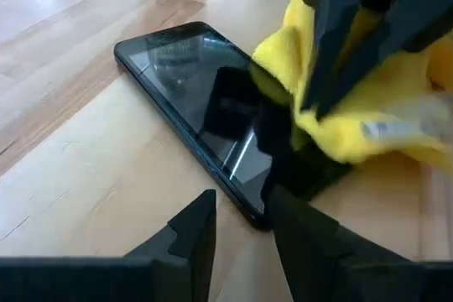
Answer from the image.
end effector lateral offset to the phone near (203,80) (centimetres; count right as positive) = -2.0
remaining stroke from the gripper tips to the phone (centimetres) = 6.9
